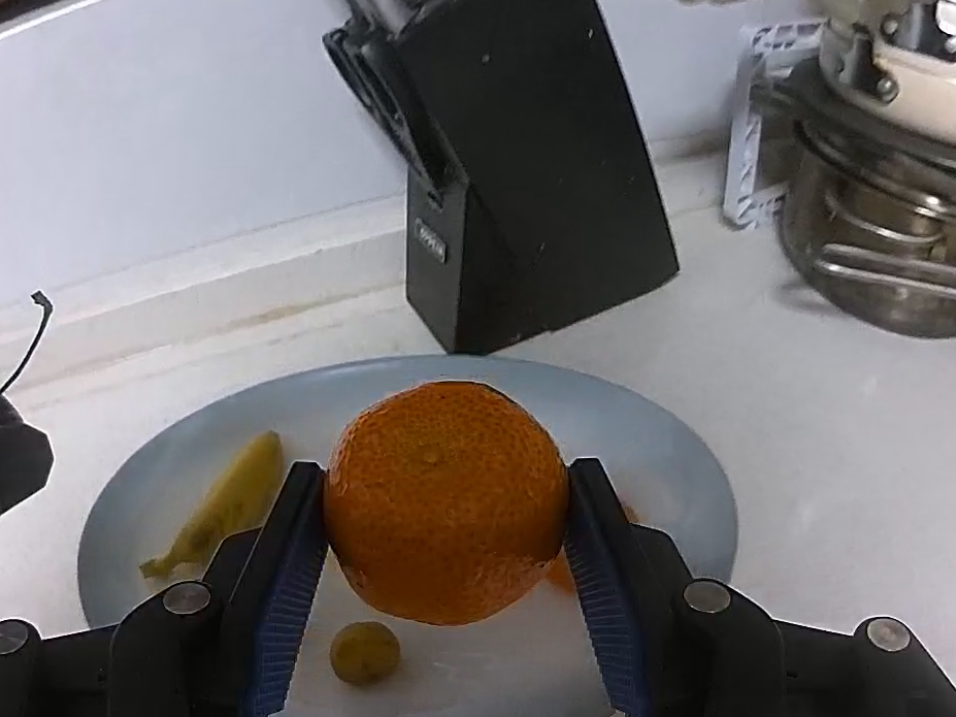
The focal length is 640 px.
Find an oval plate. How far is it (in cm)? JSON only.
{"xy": [494, 690], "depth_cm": 21.8}
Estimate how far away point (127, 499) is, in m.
0.297
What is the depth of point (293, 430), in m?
0.343
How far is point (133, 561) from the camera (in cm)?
27.2
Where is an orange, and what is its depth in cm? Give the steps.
Position in the image: (448, 481)
Opposite edges: (324, 502), (566, 502)
Size in the image = 566 - 324 = 242 px
Physical size ≈ 4.1 cm
Distance = focal length * physical size / size in the image = 640 * 4.1 / 242 = 10.8 cm
